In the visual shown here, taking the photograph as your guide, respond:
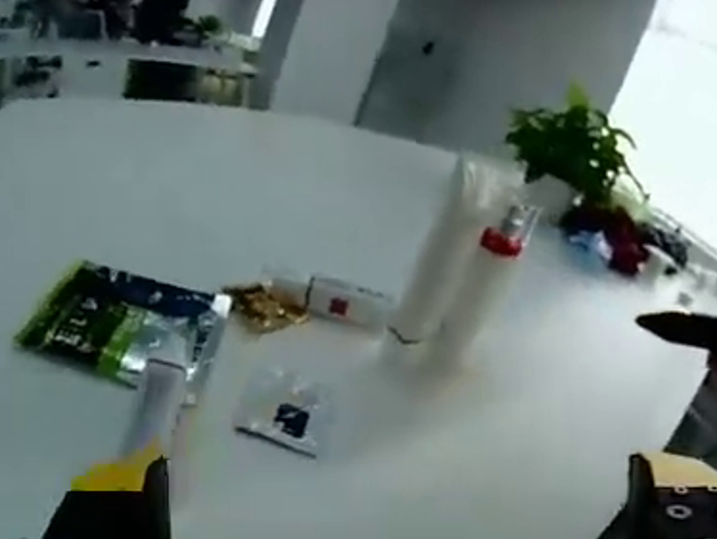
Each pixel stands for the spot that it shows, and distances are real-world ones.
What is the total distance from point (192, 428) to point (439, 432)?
0.18 m

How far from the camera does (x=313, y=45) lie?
245.5 centimetres

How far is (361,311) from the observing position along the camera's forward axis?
1.204ft

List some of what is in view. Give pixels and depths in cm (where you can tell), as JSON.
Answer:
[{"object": "green packet", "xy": [108, 325], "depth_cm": 26.7}, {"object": "tall white tube", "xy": [441, 261], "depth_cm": 28.8}, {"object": "small clear sachet", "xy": [288, 415]}, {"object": "white pump bottle", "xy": [485, 277], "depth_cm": 31.8}, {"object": "potted plant", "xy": [578, 150], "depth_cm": 89.8}, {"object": "white round table", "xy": [22, 200]}]

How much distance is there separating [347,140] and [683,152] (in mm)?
1915

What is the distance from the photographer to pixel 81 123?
2.060 feet

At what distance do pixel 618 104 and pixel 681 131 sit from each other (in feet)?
1.40

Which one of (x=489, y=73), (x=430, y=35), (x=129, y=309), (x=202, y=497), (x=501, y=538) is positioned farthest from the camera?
(x=430, y=35)

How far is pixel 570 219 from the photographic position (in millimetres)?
1019

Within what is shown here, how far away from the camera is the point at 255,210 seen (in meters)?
0.52

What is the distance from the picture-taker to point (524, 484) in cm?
26.0

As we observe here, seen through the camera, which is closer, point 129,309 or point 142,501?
point 142,501

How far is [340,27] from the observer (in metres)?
2.45

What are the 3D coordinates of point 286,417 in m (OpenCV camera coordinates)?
(-0.050, 0.099, 0.260)

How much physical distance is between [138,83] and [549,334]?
3240mm

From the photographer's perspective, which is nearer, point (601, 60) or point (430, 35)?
point (601, 60)

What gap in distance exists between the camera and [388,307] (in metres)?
0.37

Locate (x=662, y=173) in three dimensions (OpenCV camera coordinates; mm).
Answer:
(1680, -563, 1757)
